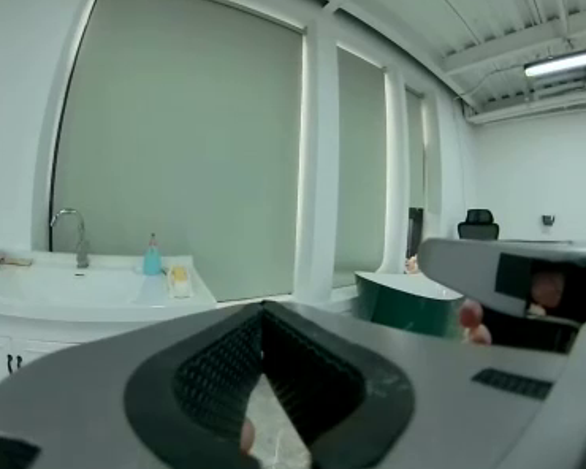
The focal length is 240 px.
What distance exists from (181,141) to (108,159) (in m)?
0.408

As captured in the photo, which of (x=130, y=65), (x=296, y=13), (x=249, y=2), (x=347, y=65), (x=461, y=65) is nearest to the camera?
(x=130, y=65)

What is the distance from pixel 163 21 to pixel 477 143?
430.2 centimetres

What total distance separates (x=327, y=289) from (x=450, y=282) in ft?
5.274

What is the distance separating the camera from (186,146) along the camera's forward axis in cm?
118.2

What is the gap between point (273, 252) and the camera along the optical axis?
160.7cm

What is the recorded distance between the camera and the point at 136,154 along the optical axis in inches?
41.18

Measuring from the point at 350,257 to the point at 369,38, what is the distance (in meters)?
1.925

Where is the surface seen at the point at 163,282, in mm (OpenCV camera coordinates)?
(-503, 208, 876)

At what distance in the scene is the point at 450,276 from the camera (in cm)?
13.2

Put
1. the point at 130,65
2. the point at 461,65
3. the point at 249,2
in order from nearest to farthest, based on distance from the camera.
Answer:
the point at 130,65 < the point at 249,2 < the point at 461,65

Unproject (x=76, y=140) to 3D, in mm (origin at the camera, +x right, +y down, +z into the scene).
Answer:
(-1093, -436, 858)

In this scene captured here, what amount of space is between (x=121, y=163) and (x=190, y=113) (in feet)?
1.591

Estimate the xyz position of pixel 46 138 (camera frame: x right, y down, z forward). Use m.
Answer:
(-1.146, -0.396, 0.711)

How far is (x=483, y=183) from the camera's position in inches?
124.43

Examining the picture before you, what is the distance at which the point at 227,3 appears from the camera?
43.39 inches

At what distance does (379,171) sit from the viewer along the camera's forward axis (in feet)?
6.725

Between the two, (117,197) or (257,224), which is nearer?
(117,197)

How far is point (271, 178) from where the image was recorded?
4.965 ft

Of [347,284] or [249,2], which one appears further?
[347,284]

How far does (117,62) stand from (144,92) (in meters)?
0.244

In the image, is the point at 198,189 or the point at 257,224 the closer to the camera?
the point at 198,189

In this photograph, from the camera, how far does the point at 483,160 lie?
3.116 meters
